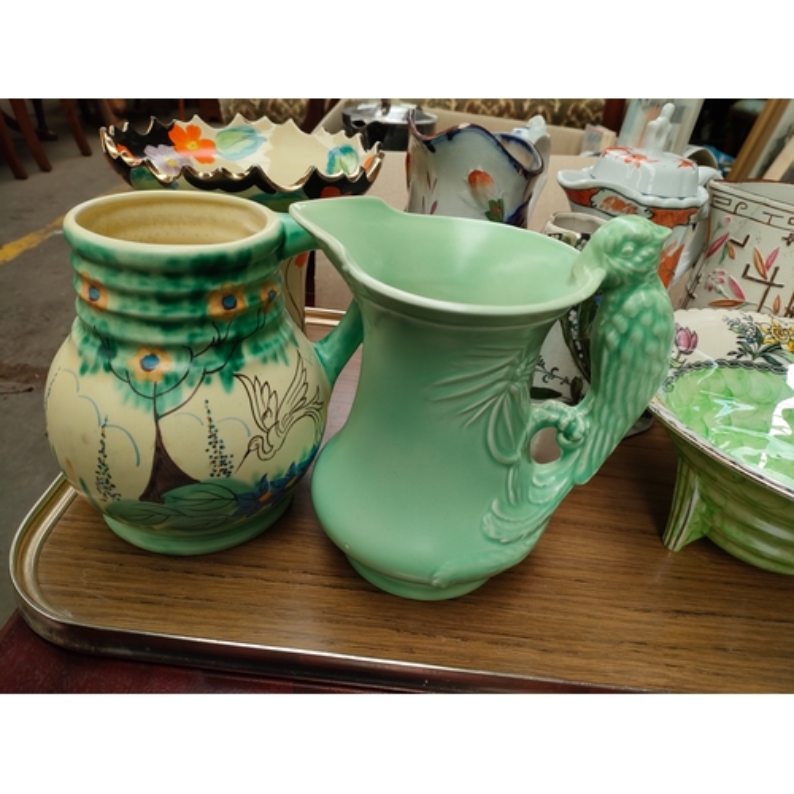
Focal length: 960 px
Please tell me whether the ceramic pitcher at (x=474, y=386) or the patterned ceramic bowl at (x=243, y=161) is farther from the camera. the patterned ceramic bowl
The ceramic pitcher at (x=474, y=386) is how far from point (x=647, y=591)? 21.5cm
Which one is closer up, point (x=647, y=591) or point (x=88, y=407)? point (x=88, y=407)
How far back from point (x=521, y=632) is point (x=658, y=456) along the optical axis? 16.8cm
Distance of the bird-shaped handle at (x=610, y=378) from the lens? 56.4cm
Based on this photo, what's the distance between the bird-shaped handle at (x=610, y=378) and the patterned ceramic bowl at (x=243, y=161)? 39.8cm
